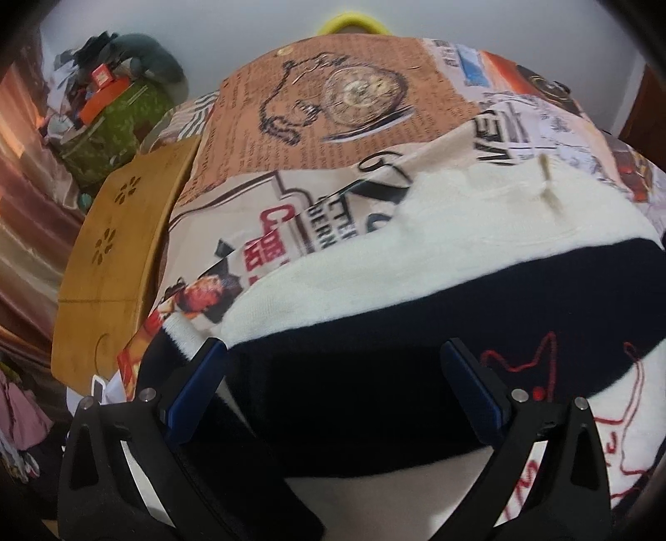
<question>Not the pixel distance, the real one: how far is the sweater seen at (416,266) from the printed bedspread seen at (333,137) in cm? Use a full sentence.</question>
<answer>The distance separating the sweater seen at (416,266) and the printed bedspread seen at (333,137) is roughly 23 centimetres.</answer>
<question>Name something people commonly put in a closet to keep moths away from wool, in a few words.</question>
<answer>Cedar blocks or mothballs</answer>
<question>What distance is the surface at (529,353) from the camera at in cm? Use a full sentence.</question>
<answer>The surface at (529,353) has a depth from the camera of 11 centimetres.</answer>
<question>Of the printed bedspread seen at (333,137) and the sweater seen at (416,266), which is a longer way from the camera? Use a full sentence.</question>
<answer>For the printed bedspread seen at (333,137) versus the sweater seen at (416,266), the deeper object is the printed bedspread.</answer>
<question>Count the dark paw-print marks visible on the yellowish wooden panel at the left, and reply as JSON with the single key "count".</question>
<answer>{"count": 2}</answer>
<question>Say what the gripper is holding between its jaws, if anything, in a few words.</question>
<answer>Nothing, the jaws are empty</answer>
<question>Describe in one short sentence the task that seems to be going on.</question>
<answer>The gripper seems to be about to fold or pick up a piece of clothing laid on a bed.</answer>
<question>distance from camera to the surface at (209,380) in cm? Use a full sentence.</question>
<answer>The depth of the surface at (209,380) is 9 centimetres.</answer>
